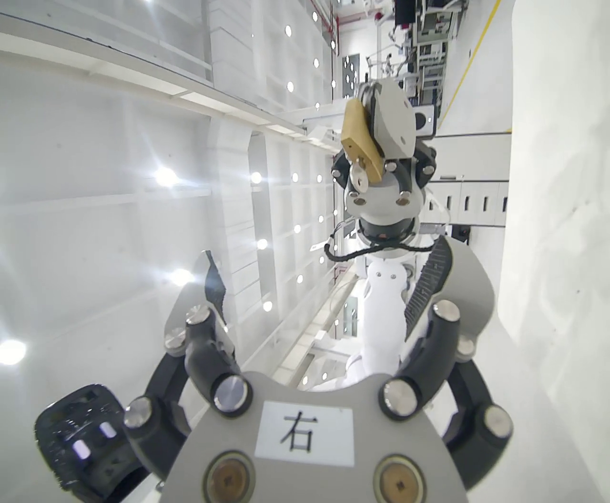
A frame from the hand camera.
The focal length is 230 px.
Q: What's the front-to-back distance from the spot at pixel (x=521, y=148) to the spot at pixel (x=548, y=414), relative to the camera, in m? A rough figure will do.
A: 0.8
Q: Quick one: depth of the spot at pixel (x=496, y=16), in m? A rough figure will do.
A: 2.3
Q: What is the direct line distance between the spot at pixel (x=521, y=148) and the spot at pixel (x=496, y=16), in m? A rough figure will do.
A: 3.4
Q: Next: depth of the spot at pixel (x=489, y=63) minus depth of the spot at pixel (x=498, y=25). Use m. A rough figure will do.
A: 0.4
Q: how far the spot at pixel (x=548, y=414) from the spot at pixel (x=498, y=25)
Use m. A rough figure will do.
A: 3.5
Q: Check which of the spot at pixel (x=507, y=400) and the spot at pixel (x=485, y=36) is farther from the camera.
A: spot at pixel (x=485, y=36)
Q: What is the distance between the spot at pixel (x=485, y=36) and the spot at pixel (x=507, y=400), measured point to point, in m? A rough figure will do.
A: 4.0
